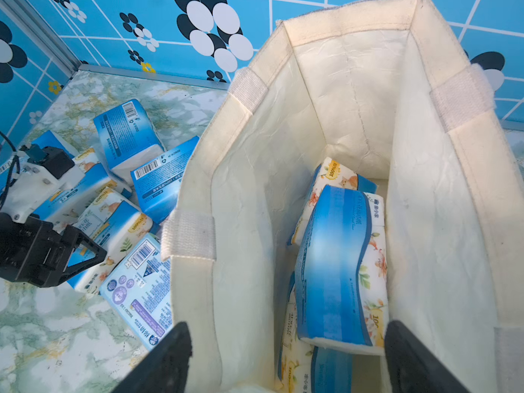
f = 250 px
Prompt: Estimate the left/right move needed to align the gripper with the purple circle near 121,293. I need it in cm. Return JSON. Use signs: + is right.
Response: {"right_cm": -22.8}

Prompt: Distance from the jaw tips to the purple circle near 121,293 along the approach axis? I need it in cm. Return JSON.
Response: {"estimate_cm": 19.2}

